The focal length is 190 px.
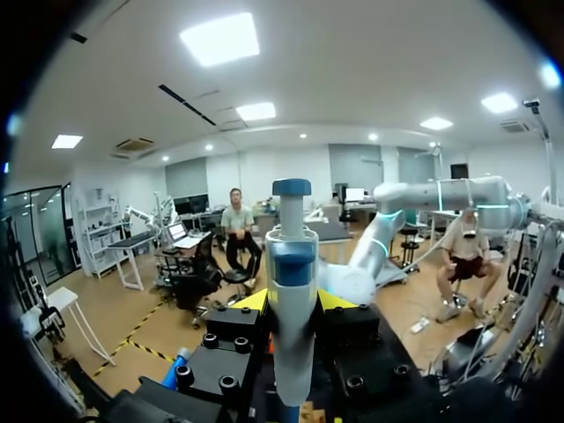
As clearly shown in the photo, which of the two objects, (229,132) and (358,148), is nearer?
(229,132)

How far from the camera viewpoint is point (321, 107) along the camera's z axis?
2.776 meters

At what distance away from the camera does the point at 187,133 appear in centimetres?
308.7

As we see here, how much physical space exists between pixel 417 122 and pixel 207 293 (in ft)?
15.823

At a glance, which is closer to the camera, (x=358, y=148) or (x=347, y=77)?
(x=347, y=77)

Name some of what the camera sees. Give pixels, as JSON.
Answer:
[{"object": "white-and-blue plastic pipette", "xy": [291, 265]}]

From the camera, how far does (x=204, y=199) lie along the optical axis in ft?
17.565

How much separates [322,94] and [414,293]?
300.2 cm

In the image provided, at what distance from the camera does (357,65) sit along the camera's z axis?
145.4cm

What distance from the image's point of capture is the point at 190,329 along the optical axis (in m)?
1.501

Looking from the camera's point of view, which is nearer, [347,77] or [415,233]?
[347,77]

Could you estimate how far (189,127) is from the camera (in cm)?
280.7

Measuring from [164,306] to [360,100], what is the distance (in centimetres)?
415.9

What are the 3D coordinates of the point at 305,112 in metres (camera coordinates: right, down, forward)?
(0.264, -1.968, 3.000)

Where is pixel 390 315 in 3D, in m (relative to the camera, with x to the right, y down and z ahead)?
(1.021, 0.969, 1.537)

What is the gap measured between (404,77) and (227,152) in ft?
16.091

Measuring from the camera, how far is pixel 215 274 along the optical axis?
5.543ft

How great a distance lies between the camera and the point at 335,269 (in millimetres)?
365
